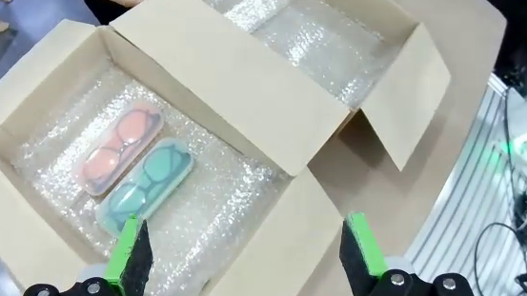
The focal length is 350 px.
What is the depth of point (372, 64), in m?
0.575
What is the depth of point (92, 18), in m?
1.755
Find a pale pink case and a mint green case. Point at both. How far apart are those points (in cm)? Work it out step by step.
Pale pink case: pixel (120, 150), depth ~ 50.6 cm
Mint green case: pixel (145, 186), depth ~ 45.0 cm
Offset across the image ~ 6.8 cm
Depth offset = 50.6 - 45.0 = 5.6 cm
Distance = sqrt(offset across the image**2 + depth offset**2) = sqrt(6.8**2 + 5.6**2) = 8.8 cm
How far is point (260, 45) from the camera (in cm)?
47.3
